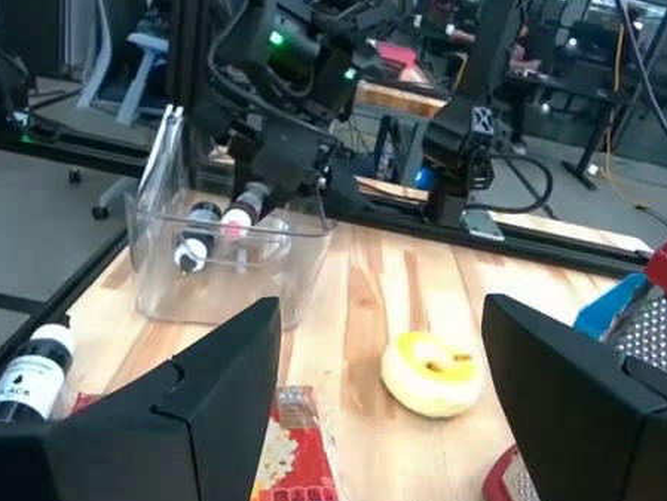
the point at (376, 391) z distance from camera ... 394 millimetres.
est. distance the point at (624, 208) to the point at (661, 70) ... 1673 millimetres.
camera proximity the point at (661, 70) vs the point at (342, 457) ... The point at (342, 457).
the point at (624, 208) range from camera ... 3571 millimetres.
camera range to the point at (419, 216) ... 684 millimetres.
